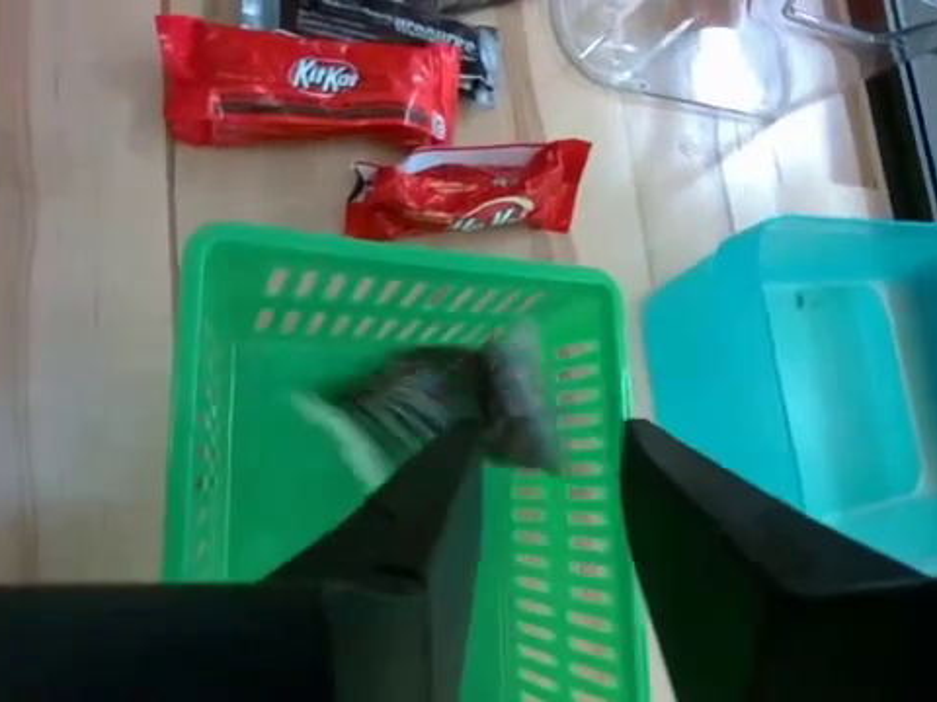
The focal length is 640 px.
<question>Distance the end effector must still advance to come level with the dark candy @ (442, 398)? In cm, please.</question>
<answer>8.1 cm</answer>
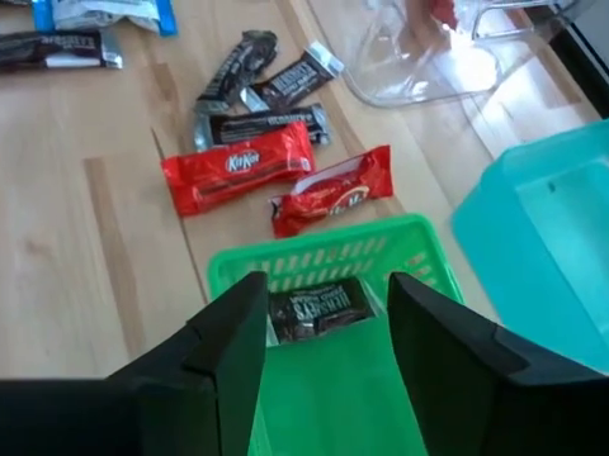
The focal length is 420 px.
<question>Distance the end effector must still advance to come level with the green basket @ (338, 379)? In cm, please.</question>
<answer>8.4 cm</answer>
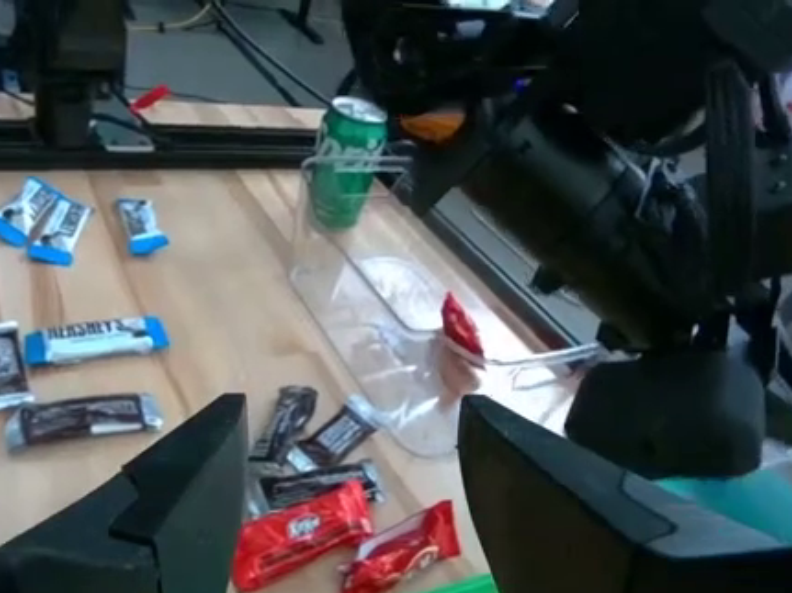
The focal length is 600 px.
<question>Distance the end effector must still advance to come level with the red candy @ (463, 329)? In cm, please.</question>
<answer>37.7 cm</answer>
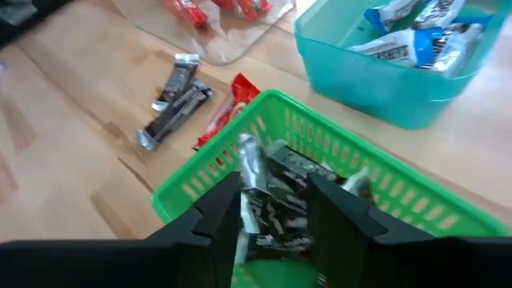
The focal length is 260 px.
<question>Distance the end effector must still advance to come level with the dark-and-silver candy bar @ (255, 188)? In cm, please.</question>
<answer>5.0 cm</answer>
